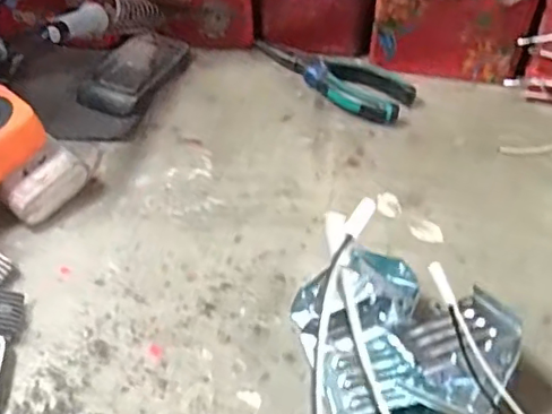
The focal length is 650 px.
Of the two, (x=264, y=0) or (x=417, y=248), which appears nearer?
(x=417, y=248)

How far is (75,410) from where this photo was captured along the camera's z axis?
14.94 inches

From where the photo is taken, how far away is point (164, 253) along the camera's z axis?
455 millimetres

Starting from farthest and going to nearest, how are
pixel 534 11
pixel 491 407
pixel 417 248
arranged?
pixel 534 11 → pixel 417 248 → pixel 491 407

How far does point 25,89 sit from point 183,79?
0.149 metres

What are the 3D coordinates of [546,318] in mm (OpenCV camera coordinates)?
(168, 69, 421)

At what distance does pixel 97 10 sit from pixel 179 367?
282 millimetres

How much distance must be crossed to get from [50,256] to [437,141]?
1.026 feet

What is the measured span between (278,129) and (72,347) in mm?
245

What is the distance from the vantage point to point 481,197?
0.490 meters

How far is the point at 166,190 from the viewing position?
49.9 centimetres

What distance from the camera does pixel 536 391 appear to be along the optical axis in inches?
15.33

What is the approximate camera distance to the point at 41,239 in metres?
0.468

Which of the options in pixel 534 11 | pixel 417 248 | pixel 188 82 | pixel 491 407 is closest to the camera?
pixel 491 407

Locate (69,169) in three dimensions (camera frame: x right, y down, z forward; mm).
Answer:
(-157, -29, 477)

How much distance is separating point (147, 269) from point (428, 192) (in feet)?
0.705

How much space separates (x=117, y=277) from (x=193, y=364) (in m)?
0.087

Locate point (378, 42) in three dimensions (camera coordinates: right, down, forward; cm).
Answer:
(9.0, -14.7, 57.9)

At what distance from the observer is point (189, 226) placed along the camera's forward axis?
0.472 m

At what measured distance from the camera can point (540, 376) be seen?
0.395 m

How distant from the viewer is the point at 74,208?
0.487 metres
